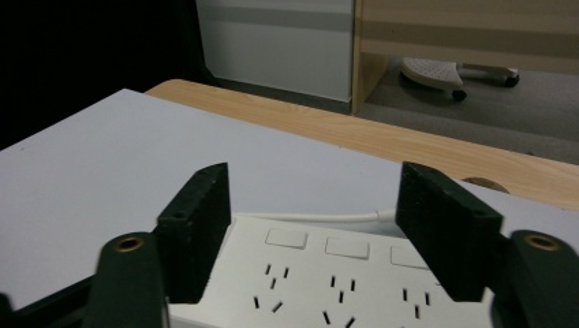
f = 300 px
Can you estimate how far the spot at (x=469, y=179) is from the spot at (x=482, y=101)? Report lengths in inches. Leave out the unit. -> 57.8
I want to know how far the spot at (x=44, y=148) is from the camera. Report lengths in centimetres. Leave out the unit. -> 39.2
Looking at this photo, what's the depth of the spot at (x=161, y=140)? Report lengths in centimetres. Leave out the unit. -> 38.1
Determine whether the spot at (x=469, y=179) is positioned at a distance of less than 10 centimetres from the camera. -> no
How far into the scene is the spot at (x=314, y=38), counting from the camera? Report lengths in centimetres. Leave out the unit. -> 135.4
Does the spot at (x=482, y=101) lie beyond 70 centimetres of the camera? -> yes
